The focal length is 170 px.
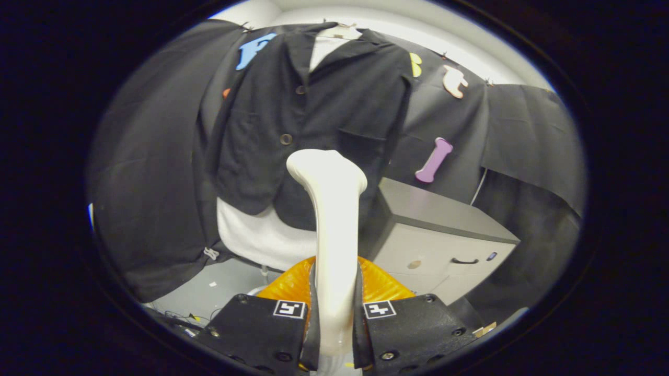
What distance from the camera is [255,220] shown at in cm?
39.4

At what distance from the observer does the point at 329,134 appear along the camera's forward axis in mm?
320

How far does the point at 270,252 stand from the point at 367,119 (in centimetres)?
46.6

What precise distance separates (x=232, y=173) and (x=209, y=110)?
72.9 cm

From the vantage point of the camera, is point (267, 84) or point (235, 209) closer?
point (267, 84)

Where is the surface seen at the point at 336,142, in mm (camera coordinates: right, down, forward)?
(-6, -110, 326)

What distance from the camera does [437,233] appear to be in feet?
0.999

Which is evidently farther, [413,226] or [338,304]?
[413,226]

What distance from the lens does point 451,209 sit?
42.5 cm

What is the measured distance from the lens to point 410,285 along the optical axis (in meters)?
0.382

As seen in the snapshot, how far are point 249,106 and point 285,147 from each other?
0.153m

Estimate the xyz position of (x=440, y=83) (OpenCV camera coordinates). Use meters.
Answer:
(0.607, -0.740, 0.653)

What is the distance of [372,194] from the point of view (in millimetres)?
380

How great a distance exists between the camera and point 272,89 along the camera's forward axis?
0.947ft

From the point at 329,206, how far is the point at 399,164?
848 millimetres

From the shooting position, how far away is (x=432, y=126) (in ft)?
2.548

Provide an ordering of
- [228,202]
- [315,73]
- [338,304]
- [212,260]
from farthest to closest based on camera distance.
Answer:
1. [212,260]
2. [228,202]
3. [315,73]
4. [338,304]

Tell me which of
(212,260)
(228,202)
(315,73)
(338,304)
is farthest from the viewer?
(212,260)

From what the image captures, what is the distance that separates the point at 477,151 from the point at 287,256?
120.0cm

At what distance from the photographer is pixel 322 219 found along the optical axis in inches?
4.78

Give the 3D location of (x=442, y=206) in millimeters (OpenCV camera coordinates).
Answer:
(303, 52, 427)

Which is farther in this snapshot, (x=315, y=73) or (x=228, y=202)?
(x=228, y=202)

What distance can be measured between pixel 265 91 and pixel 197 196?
96.3cm
